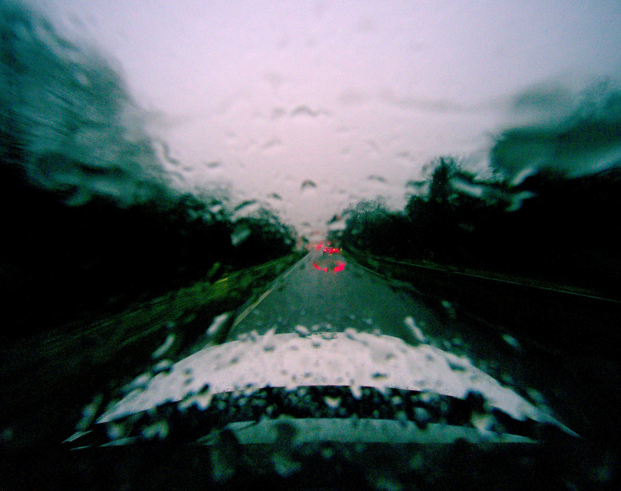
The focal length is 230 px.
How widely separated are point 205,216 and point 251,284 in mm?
11669

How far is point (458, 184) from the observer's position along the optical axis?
18.3 metres

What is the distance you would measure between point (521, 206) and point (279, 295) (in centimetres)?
1913

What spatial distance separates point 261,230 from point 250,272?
2516 cm

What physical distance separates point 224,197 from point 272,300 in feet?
57.7

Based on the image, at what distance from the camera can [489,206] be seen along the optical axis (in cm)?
1900

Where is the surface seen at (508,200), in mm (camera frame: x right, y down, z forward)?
(15638, -3464, 18745)

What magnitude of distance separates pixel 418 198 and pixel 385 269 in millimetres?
19747

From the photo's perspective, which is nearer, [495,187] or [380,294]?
[380,294]

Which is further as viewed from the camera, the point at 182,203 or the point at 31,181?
the point at 182,203

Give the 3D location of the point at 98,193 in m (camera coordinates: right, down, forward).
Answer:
(-9.40, -2.18, 10.07)

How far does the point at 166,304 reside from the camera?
6405 mm

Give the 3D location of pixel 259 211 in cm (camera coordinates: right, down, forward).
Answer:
(-886, -513, 3712)

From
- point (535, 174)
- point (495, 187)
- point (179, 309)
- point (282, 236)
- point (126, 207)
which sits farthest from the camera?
point (282, 236)

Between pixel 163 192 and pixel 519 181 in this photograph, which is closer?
pixel 163 192

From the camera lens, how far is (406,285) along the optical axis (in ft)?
29.6

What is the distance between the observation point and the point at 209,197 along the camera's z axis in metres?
21.0

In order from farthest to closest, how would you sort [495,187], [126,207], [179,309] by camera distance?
[495,187] > [126,207] > [179,309]

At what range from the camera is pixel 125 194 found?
12885mm

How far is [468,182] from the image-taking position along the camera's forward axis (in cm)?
1823

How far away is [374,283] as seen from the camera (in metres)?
9.44

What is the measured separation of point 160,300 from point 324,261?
2252 cm

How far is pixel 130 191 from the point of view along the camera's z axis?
40.1 ft
